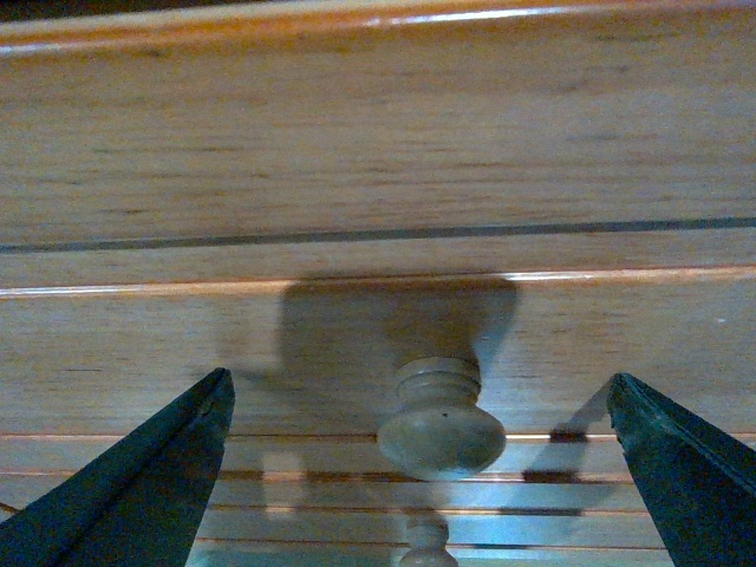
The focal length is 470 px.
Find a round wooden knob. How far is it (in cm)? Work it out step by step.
Pixel: (442, 437)
Endpoints: (441, 358), (441, 478)
Span in pixels = 478 - 358 = 120 px
Physical span ≈ 2.2 cm
Depth = focal length × physical span / span in pixels = 470 × 2.2 / 120 = 8.6 cm
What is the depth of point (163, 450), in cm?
7.4
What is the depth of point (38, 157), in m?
0.061
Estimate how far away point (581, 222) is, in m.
0.066
